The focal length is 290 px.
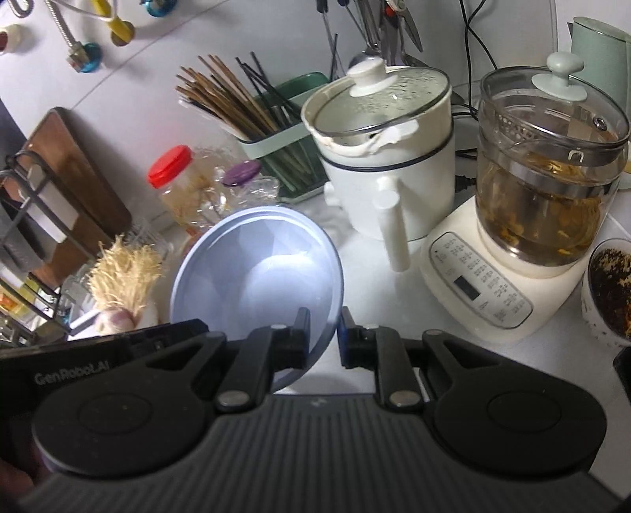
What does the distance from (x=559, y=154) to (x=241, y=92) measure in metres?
0.414

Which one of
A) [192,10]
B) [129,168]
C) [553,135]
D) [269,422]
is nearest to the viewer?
[269,422]

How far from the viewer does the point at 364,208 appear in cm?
34.6

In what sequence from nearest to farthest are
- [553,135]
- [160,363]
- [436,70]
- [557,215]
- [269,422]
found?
[269,422], [160,363], [553,135], [557,215], [436,70]

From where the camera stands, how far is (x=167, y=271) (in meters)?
0.514

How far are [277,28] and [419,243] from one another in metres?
0.406

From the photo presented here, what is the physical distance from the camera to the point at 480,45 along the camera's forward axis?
0.449 meters

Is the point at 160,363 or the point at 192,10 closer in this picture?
the point at 160,363

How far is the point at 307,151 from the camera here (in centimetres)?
44.3

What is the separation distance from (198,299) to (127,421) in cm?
14.3

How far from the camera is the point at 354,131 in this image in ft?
0.852

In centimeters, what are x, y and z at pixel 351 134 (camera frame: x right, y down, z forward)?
(3.0, -10.2, 26.3)

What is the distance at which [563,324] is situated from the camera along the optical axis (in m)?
0.234

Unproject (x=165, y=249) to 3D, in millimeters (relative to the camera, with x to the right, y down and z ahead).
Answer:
(-324, 14, 550)

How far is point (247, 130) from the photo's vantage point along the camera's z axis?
0.398 m

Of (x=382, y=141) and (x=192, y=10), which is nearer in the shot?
(x=382, y=141)

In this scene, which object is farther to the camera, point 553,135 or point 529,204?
point 529,204

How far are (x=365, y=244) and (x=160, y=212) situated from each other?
0.448 m

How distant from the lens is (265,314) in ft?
0.594

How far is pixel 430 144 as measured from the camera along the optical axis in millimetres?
268

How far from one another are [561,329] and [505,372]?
28.6 cm

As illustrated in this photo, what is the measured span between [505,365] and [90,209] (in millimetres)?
623

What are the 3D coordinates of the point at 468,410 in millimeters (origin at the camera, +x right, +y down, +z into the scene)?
(32, 37, 50)
